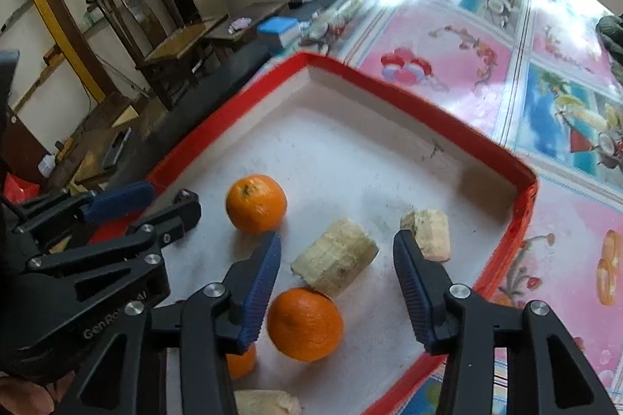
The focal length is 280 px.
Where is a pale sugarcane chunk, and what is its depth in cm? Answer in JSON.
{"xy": [344, 250], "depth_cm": 12.6}
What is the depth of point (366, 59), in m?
0.239
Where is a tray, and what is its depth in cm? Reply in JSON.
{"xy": [350, 145], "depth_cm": 19.4}
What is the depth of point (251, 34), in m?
1.083
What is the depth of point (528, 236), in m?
0.138
